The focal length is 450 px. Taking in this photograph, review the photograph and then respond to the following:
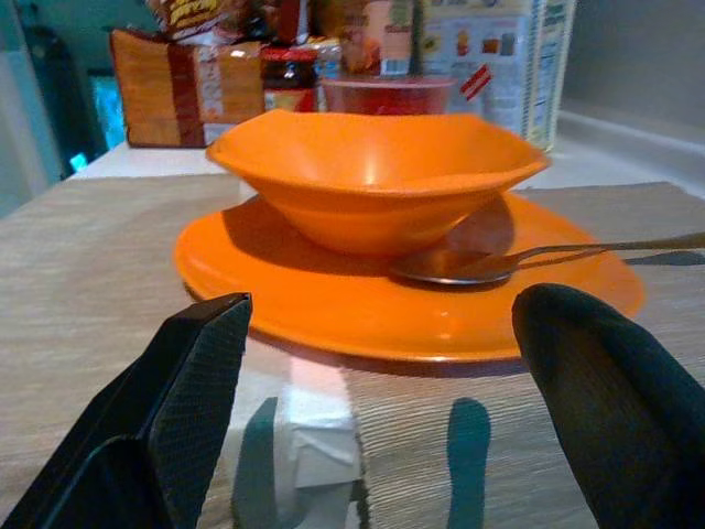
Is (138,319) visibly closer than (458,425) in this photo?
No

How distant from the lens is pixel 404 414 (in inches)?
6.33

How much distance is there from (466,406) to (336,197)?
97 mm

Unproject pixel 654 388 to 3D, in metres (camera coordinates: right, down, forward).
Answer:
(0.042, 0.017, 0.063)

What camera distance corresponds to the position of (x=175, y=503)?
0.066 m

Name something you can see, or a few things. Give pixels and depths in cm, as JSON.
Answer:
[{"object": "plate", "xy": [409, 313], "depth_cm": 20.2}]

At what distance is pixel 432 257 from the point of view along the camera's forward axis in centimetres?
24.6

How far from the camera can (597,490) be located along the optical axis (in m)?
0.073

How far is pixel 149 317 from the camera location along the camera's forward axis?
20.7 centimetres

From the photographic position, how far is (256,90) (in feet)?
1.660

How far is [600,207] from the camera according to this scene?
1.149 feet

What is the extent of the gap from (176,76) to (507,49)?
0.351m

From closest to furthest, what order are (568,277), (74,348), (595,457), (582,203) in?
(595,457)
(74,348)
(568,277)
(582,203)

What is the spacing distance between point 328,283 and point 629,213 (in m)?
0.254

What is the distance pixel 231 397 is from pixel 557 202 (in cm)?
33.7

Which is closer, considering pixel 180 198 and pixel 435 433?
pixel 435 433

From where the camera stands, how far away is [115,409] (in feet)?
0.208

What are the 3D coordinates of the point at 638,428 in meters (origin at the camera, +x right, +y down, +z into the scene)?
(0.040, 0.023, 0.063)
